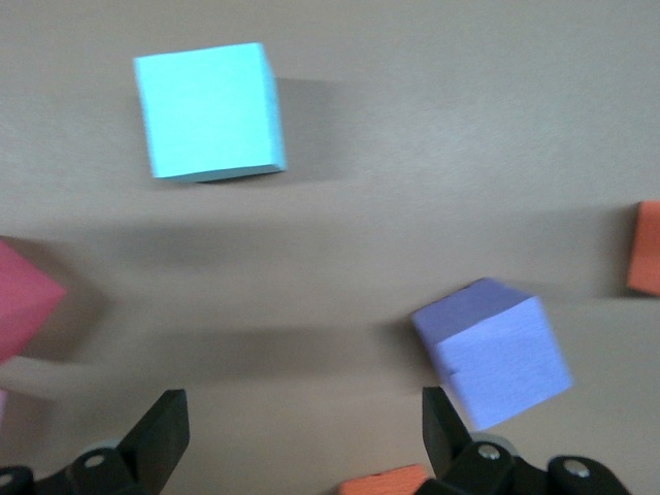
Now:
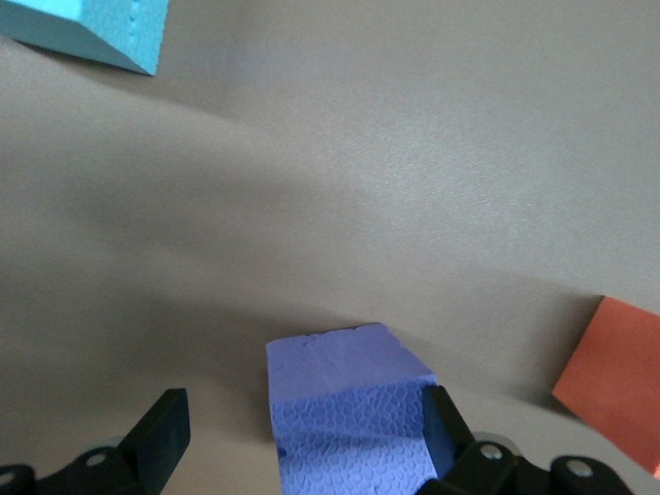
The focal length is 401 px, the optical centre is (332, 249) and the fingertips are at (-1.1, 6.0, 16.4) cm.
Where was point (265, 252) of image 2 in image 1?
[394, 257]
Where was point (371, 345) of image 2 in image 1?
[484, 294]
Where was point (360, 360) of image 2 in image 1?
[481, 304]
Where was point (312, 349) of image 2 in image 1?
[445, 308]
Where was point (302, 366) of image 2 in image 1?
[443, 319]
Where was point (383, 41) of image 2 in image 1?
[422, 90]
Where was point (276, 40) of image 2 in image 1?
[352, 117]
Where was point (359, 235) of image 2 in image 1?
[451, 223]
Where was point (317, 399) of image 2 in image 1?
[463, 333]
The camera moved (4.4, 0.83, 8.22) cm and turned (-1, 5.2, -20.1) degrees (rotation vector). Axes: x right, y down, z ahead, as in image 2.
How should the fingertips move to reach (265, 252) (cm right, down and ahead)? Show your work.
Match in image 1: (394, 257)
Lens distortion: small
Without the rotation = (394, 257) rotated by (1, -5.2, 20.1) degrees = (353, 264)
Disparity in x = 353 - 265 = 88 px
Pixels from centre = 353 - 332 = 21 px
Depth = (focal length × move right - pixels from centre × move ahead) / disparity = (401 × 4.4 - 21 × 8.22) / 88 = (1764.4 - 172.62) / 88 = 1591.78 / 88 = 18.1 cm
Right of the camera = (x - centre x) × depth / focal length = (265 - 332) × 18.1 / 401 = -3.0 cm
Down from the camera = (y - centre y) × depth / focal length = (252 - 249) × 18.1 / 401 = 0.1 cm
Offset = (right, down, depth) - fingertips = (-3.0, 0.1, 18.1) - (-1.1, 6.0, 16.4) = (-1.9, -5.9, 1.7) cm
Would closing now pinch that exact spot? no
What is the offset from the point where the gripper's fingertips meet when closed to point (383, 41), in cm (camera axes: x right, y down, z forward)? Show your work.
Match in image 1: (422, 90)
Lens distortion: small
Without the rotation = (422, 90) rotated by (1, -5.2, 20.1) degrees = (435, 119)
Disparity in y = 119 - 41 = 78 px
Pixels from centre = 119 - 249 = -130 px
Depth = (focal length × move down - pixels from centre × move ahead) / disparity = (401 × 0.83 - (-130) × 8.22) / 78 = (332.83 - (-1068.6)) / 78 = 1401.43 / 78 = 18.0 cm
Right of the camera = (x - centre x) × depth / focal length = (383 - 332) × 18.0 / 401 = 2.3 cm
Down from the camera = (y - centre y) × depth / focal length = (41 - 249) × 18.0 / 401 = -9.3 cm
Offset = (right, down, depth) - fingertips = (2.3, -9.3, 18.0) - (-1.1, 6.0, 16.4) = (3.4, -15.3, 1.6) cm
Would closing now pinch that exact spot? no
